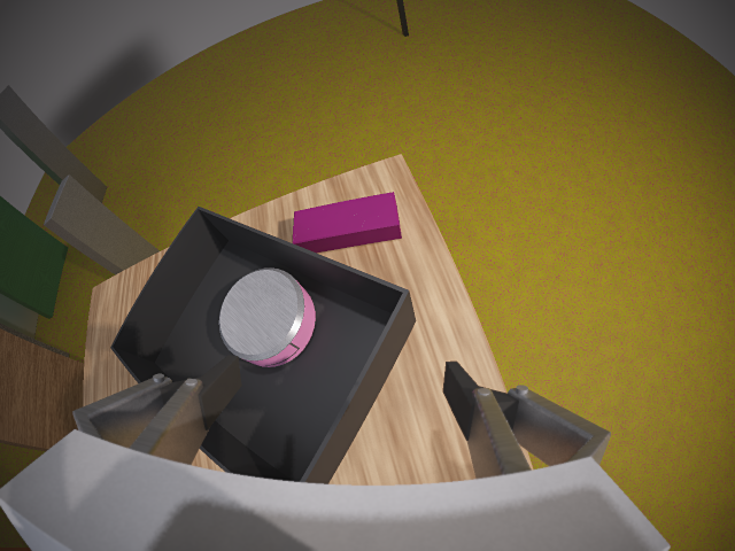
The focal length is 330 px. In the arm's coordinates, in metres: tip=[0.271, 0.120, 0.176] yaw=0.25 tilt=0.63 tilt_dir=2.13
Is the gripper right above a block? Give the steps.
Block: pixel (347, 224)
Spot straight below the gripper: (384, 400)
Offset right in the picture ≈ -0.030 m
Offset up in the picture ≈ 0.155 m
Picture right, in the arm's axes = (cos(yaw), sin(yaw)) = (cos(0.25), sin(0.25)) = (0.969, 0.247)
Picture up, in the arm's axes = (-sin(yaw), cos(yaw)) = (-0.247, 0.969)
Move = offset right * picture right + offset up * picture up = -0.030 * (0.969, 0.247) + 0.155 * (-0.247, 0.969) = (-0.067, 0.143) m
Goal = tip + move = (0.271, 0.120) + (-0.067, 0.143) = (0.204, 0.263) m
Length of the move = sqrt((-0.067)^2 + 0.143^2) = 0.158 m
Lined up (within 0.02 m)? 0.158 >= 0.02, so no
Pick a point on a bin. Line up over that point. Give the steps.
Bin: pixel (289, 392)
Spot straight below the gripper: (384, 400)
Offset right in the picture ≈ -0.082 m
Offset up in the picture ≈ 0.006 m
Picture right, in the arm's axes = (cos(yaw), sin(yaw)) = (cos(0.25), sin(0.25)) = (0.969, 0.247)
Picture up, in the arm's axes = (-sin(yaw), cos(yaw)) = (-0.247, 0.969)
Move = offset right * picture right + offset up * picture up = -0.082 * (0.969, 0.247) + 0.006 * (-0.247, 0.969) = (-0.081, -0.014) m
Goal = tip + move = (0.271, 0.120) + (-0.081, -0.014) = (0.190, 0.106) m
Length of the move = sqrt((-0.081)^2 + (-0.014)^2) = 0.082 m
Lined up already (within 0.02 m)? 0.082 >= 0.02, so no
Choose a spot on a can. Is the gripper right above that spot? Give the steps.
Can: pixel (267, 318)
Spot straight below the gripper: (384, 400)
Offset right in the picture ≈ -0.091 m
Offset up in the picture ≈ 0.063 m
Picture right, in the arm's axes = (cos(yaw), sin(yaw)) = (cos(0.25), sin(0.25)) = (0.969, 0.247)
Picture up, in the arm's axes = (-sin(yaw), cos(yaw)) = (-0.247, 0.969)
Move = offset right * picture right + offset up * picture up = -0.091 * (0.969, 0.247) + 0.063 * (-0.247, 0.969) = (-0.104, 0.039) m
Goal = tip + move = (0.271, 0.120) + (-0.104, 0.039) = (0.167, 0.159) m
Length of the move = sqrt((-0.104)^2 + 0.039^2) = 0.111 m
Lined up (within 0.02 m)? 0.111 >= 0.02, so no
